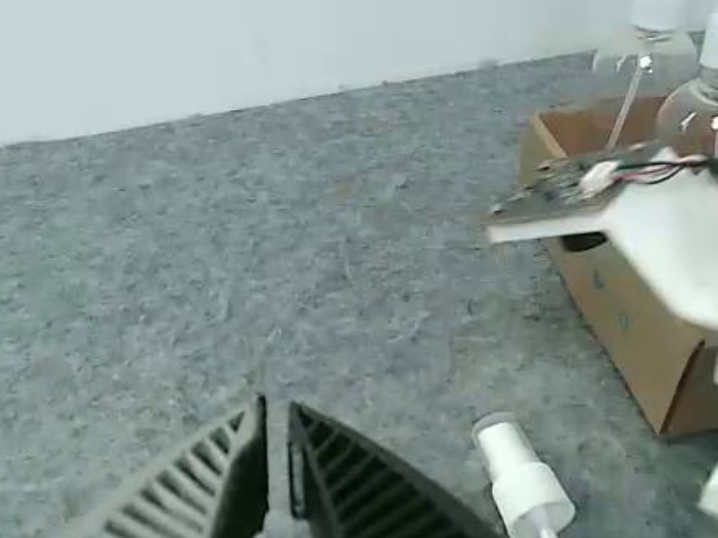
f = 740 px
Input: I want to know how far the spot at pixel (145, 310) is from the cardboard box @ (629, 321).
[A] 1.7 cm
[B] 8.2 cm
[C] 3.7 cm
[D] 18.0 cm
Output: [D]
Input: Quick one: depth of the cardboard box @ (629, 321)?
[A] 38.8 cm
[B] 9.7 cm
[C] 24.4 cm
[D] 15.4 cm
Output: [C]
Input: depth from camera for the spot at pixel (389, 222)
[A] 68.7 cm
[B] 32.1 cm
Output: [B]
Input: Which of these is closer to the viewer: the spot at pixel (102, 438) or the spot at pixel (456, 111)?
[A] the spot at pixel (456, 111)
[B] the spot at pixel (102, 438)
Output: [B]
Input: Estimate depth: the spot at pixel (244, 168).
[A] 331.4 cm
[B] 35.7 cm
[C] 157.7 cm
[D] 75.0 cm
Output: [B]
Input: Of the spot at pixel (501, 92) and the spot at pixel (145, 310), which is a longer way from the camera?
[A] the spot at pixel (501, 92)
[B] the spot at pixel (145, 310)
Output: [A]
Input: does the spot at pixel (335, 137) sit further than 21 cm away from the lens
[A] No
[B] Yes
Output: [B]
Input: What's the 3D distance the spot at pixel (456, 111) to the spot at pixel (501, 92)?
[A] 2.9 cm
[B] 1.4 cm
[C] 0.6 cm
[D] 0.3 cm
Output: [A]
